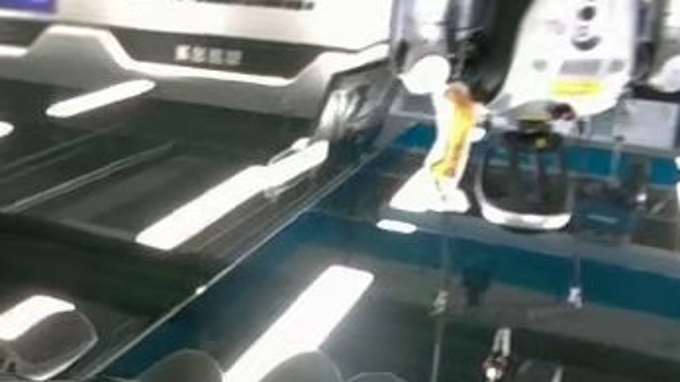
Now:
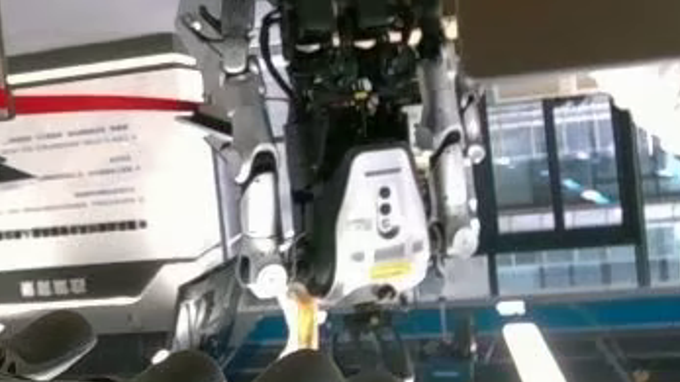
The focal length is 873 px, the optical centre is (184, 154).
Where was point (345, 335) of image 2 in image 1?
[502, 153]
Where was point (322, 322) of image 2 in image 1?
[477, 137]
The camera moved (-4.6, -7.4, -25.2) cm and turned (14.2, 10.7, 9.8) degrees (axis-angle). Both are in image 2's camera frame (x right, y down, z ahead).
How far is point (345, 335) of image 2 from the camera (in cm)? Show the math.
In image 1: (502, 153)
Lens distortion: small
With the camera's turn undone = (502, 153) rotated by (-14.2, -10.7, -9.8) degrees = (346, 328)
Parallax in y = 328 − 335 = -7 px, too small to triangulate
Estimated depth ≈ 236.3 cm
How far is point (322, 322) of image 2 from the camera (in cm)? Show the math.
In image 1: (477, 137)
Lens distortion: small
With the camera's turn undone = (477, 137) rotated by (-14.2, -10.7, -9.8) degrees = (320, 317)
Parallax in y = 317 − 322 = -5 px, too small to triangulate
Estimated depth ≈ 234.6 cm
